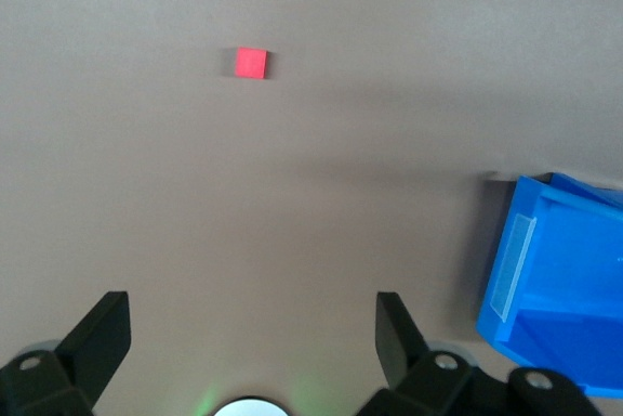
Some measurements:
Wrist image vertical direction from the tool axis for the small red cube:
up
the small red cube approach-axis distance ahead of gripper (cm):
36.4
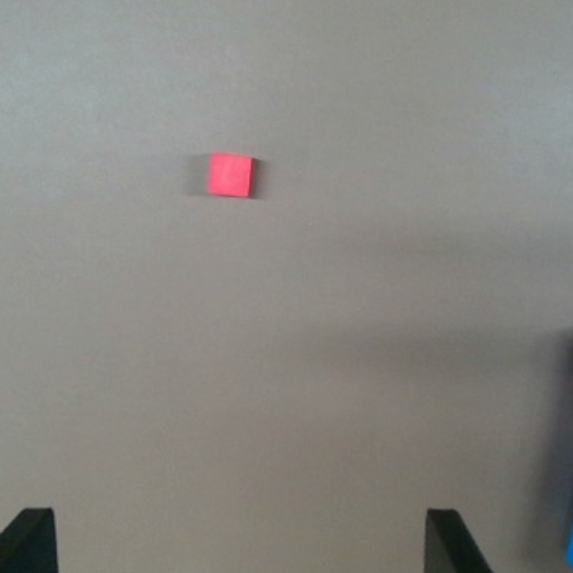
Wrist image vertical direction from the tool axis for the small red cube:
up
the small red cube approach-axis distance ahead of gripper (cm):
39.0
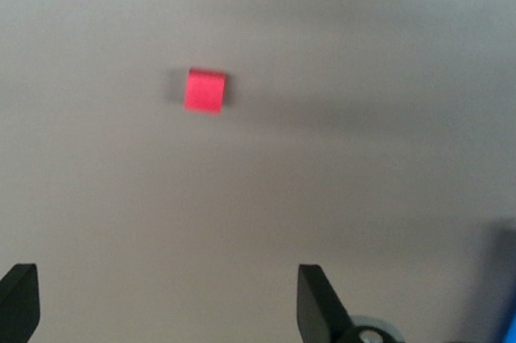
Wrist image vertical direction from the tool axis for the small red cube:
up
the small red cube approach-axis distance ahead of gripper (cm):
26.1
